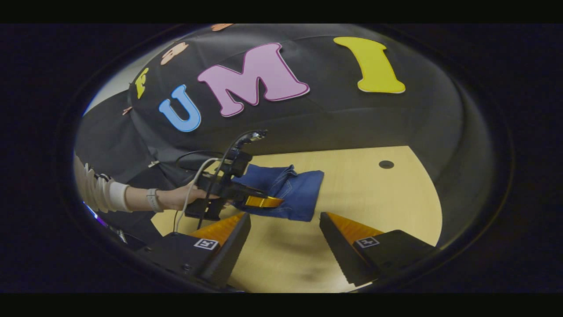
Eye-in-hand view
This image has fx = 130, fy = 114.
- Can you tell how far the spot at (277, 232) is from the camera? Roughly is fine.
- 32 centimetres
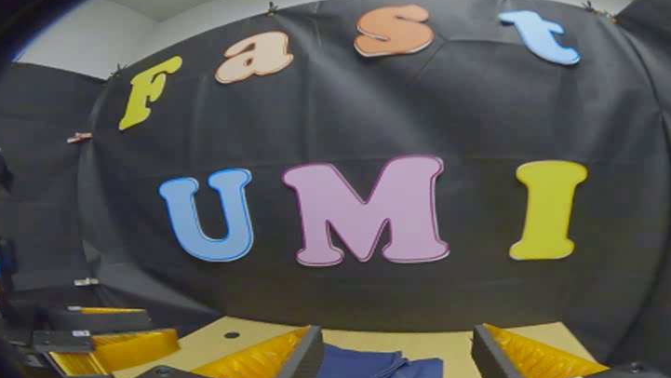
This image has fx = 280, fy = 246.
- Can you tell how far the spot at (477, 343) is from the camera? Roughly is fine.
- 11 centimetres
